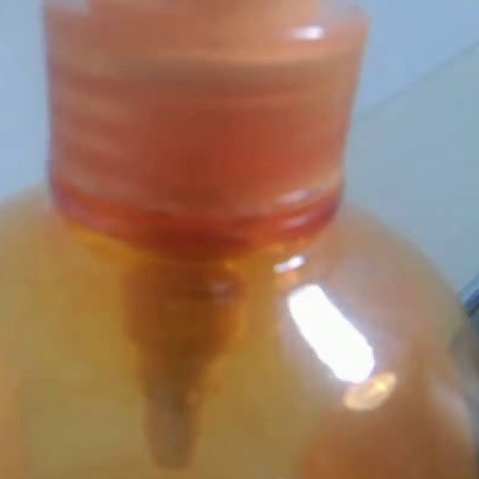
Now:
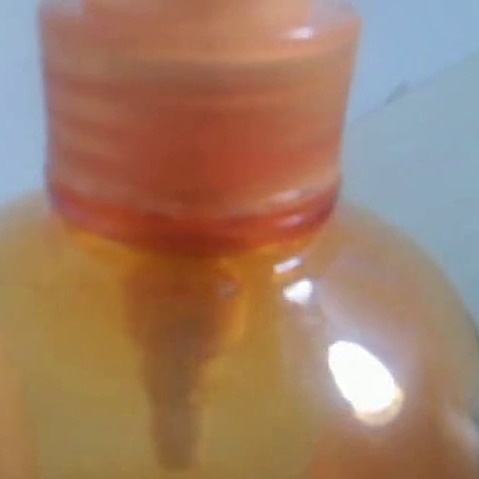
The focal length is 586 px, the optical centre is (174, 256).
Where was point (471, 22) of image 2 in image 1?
[384, 47]
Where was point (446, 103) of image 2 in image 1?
[368, 125]
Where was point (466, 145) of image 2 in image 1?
[388, 164]
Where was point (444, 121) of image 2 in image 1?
[367, 142]
